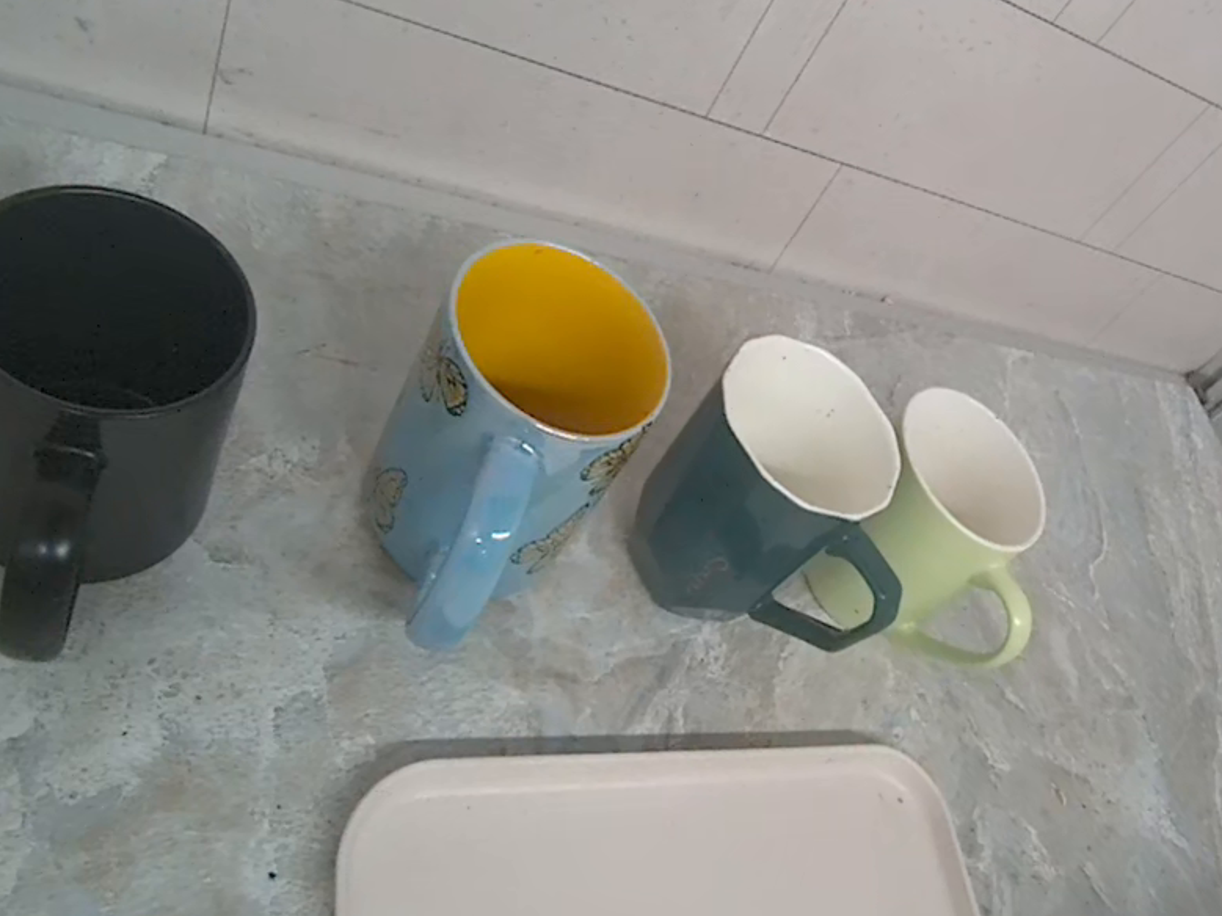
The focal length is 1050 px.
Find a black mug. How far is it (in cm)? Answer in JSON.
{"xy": [96, 300], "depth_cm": 35.1}
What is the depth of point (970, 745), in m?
0.53
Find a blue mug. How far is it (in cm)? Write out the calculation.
Position in the image: (504, 508)
Edge pixels: (411, 636), (597, 264)
Size in the image = sqrt((597 - 411)^2 + (636 - 264)^2) = 416 px
Actual size: about 14.4 cm
Distance = focal length * actual size / size in the image = 1050 * 14.4 / 416 = 36.3 cm
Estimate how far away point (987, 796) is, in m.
0.52
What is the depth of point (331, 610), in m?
0.40
